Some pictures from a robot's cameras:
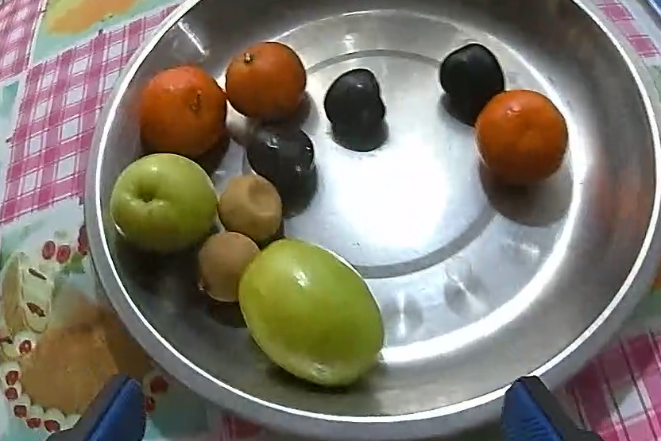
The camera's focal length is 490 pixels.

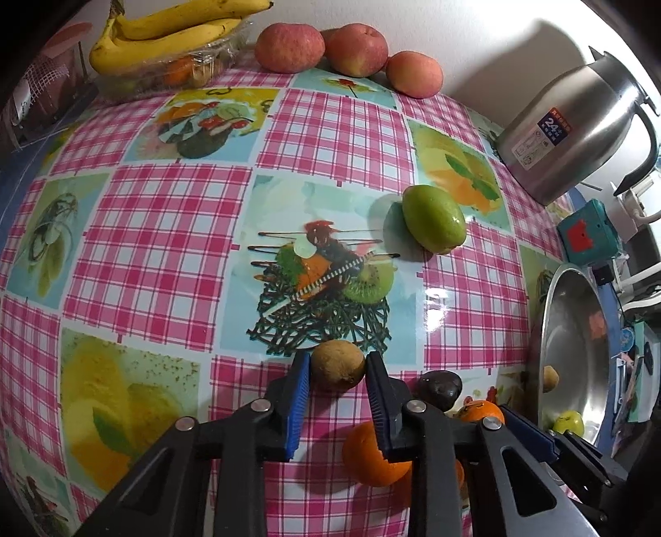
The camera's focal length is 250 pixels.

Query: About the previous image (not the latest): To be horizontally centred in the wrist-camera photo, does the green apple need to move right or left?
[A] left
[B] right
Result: B
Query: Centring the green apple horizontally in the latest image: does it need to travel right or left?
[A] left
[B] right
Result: A
